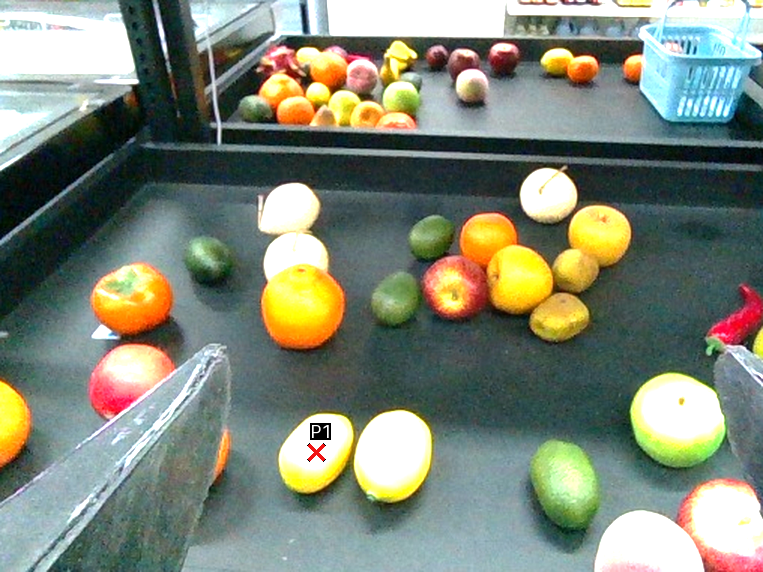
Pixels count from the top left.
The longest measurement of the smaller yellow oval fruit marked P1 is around 8 centimeters.
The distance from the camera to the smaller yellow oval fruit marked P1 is 54 centimeters.
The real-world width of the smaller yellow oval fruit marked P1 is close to 6 centimeters.
